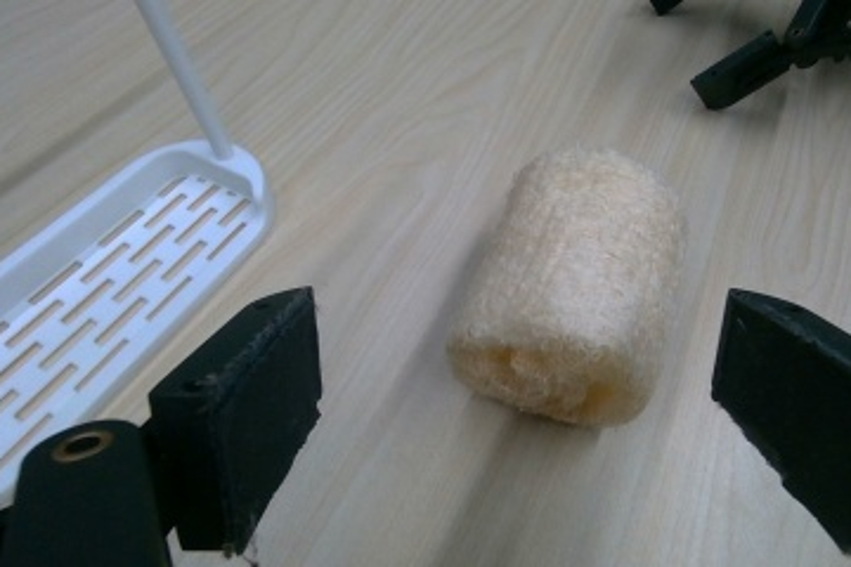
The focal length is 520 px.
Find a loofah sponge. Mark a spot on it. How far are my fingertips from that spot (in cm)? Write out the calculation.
Where the fingertips would meet: at (516, 317), depth ≈ 11.4 cm
Loofah sponge: at (561, 324), depth ≈ 12.6 cm
Forward = object depth - fingertip depth = 12.6 - 11.4 = 1.2 cm
Right of the fingertips ≈ 1.2 cm
Down from the fingertips ≈ 0.3 cm
Distance = √(forward² + right² + down²) = √(1.2² + 1.2² + 0.3²) = 1.7 cm
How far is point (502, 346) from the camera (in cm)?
13.4
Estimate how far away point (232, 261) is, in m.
0.20
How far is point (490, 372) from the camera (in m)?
0.15
